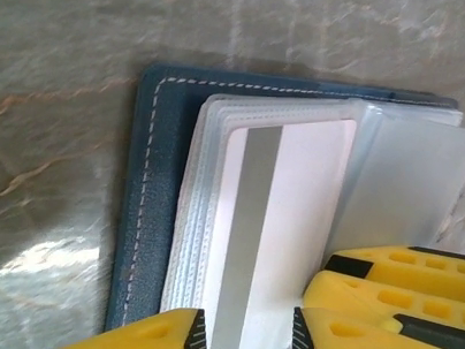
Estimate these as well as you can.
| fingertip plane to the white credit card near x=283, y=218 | 1.9 in |
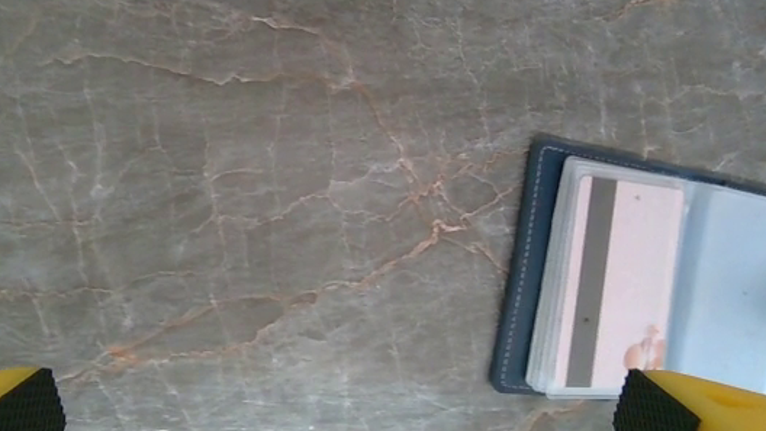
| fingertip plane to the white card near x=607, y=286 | 4.9 in |
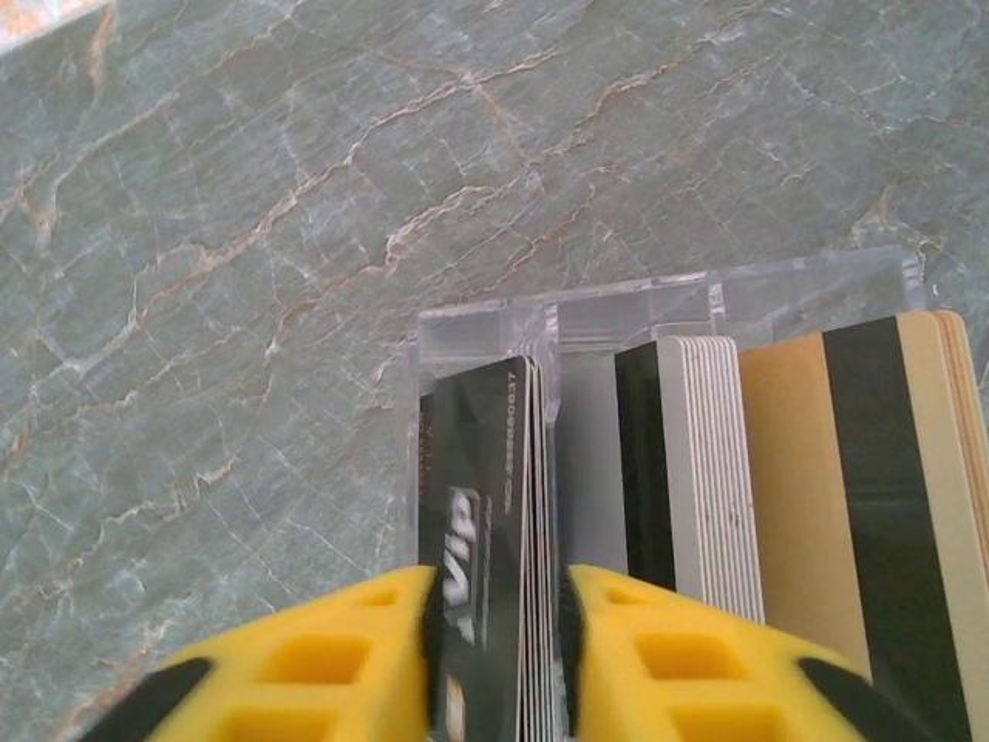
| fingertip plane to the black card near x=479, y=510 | 1.5 in |
